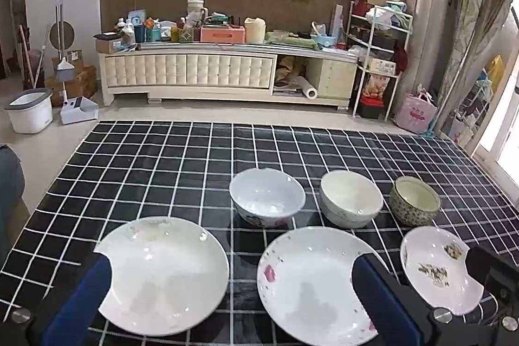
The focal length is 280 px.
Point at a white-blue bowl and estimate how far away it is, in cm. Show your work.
Pixel: (266, 196)
Edge pixels: (230, 198), (305, 198)
Size in pixels = 305 − 230 = 75 px
True size ≈ 11.4 cm
Distance = focal length × true size / size in pixels = 280 × 11.4 / 75 = 42.6 cm
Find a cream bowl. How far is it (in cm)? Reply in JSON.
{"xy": [350, 198], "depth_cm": 47.2}
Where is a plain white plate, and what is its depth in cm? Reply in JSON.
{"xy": [163, 274], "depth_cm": 33.8}
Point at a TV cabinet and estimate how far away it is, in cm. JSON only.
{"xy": [225, 77], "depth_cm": 174.6}
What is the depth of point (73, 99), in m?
1.66
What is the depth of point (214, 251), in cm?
35.8
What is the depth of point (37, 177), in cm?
114.2
